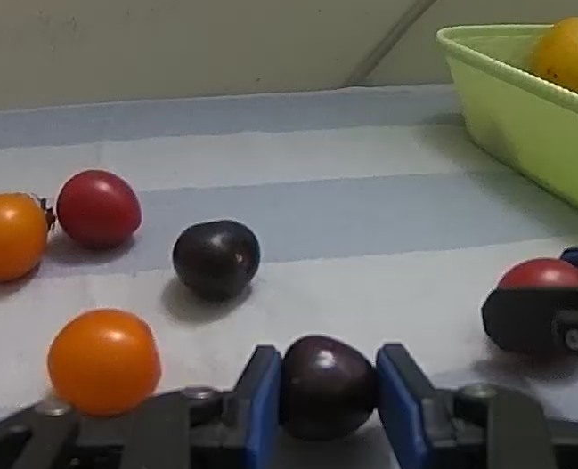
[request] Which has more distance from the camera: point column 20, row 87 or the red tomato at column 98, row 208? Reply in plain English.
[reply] Point column 20, row 87 is the more distant one.
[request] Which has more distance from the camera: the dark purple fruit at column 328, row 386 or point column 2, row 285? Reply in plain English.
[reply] Point column 2, row 285 is the more distant one.
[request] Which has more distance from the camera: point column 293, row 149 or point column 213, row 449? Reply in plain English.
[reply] Point column 293, row 149 is the more distant one.
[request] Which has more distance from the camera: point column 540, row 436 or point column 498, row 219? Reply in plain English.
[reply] Point column 498, row 219 is the more distant one.
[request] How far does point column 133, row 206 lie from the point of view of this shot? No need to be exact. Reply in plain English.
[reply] Somewhere near 235 mm.
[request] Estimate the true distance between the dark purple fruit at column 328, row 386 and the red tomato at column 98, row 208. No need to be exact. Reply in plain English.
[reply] Somewhere around 122 mm.
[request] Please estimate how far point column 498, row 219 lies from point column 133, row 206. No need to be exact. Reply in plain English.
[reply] approx 144 mm
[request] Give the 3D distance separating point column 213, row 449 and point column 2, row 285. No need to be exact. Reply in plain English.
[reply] 146 mm
